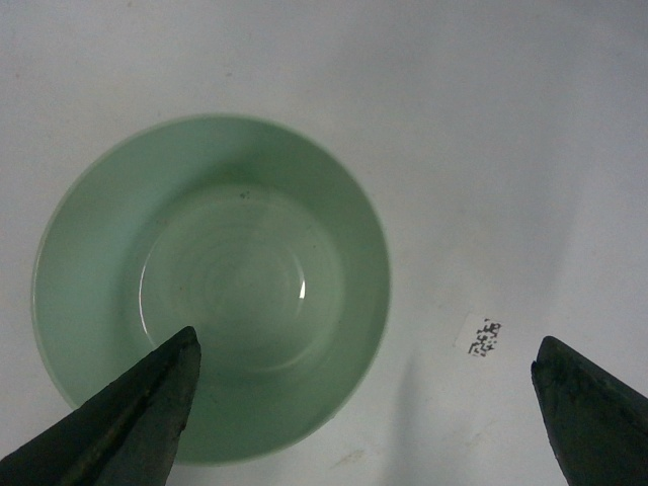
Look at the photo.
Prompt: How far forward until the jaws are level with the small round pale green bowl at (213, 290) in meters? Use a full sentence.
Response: The forward distance from the fingertips along the approach axis to the small round pale green bowl at (213, 290) is 0.069 metres.

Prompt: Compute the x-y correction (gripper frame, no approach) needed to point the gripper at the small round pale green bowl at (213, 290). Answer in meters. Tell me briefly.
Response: Move 0.063 metres to the left and 0.034 metres down.

